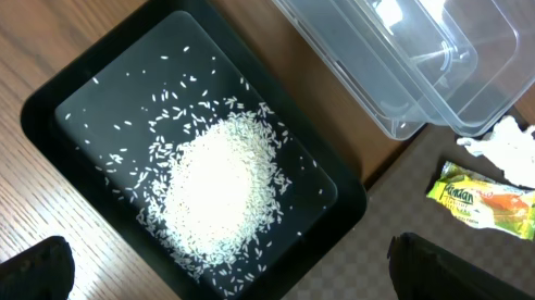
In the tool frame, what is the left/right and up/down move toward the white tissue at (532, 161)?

Move the gripper 334 mm right and 128 mm down.

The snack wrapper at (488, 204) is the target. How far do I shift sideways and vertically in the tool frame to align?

You'd move 280 mm right and 166 mm down.

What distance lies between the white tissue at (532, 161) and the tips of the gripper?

It's 441 mm.

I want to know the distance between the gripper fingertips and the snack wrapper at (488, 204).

400 mm.

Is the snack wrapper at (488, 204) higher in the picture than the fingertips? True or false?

True.

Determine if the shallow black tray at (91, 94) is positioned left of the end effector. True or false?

True

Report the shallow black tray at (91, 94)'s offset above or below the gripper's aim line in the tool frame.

It's 42 mm down in the gripper's frame.

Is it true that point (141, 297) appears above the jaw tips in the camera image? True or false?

False.

